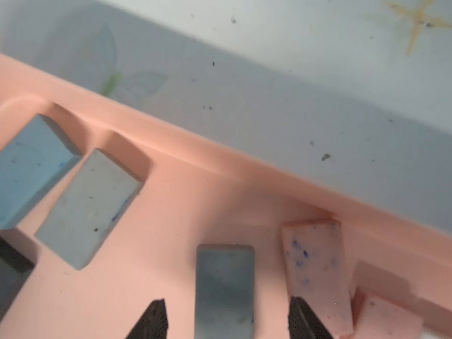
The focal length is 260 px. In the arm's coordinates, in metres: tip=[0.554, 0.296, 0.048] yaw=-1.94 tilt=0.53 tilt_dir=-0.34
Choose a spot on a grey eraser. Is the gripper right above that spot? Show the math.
Grey eraser: pixel (224, 284)
Spot straight below the gripper: (222, 291)
Error right in the picture: about 0.001 m
Error up in the picture: about 0.003 m
Picture right, in the arm's axes = (cos(yaw), sin(yaw)) = (cos(-1.94), sin(-1.94)) = (-0.361, -0.933)
Picture up, in the arm's axes = (-sin(yaw), cos(yaw)) = (0.933, -0.361)
Move = error right * picture right + error up * picture up = 0.001 * (-0.361, -0.933) + 0.003 * (0.933, -0.361) = (0.002, -0.002) m
New position = tip + move = (0.554, 0.296) + (0.002, -0.002) = (0.556, 0.294) m
Distance to move = sqrt(0.002^2 + (-0.002)^2) = 0.003 m
Lined up (within 0.02 m)? 0.003 < 0.02, so yes
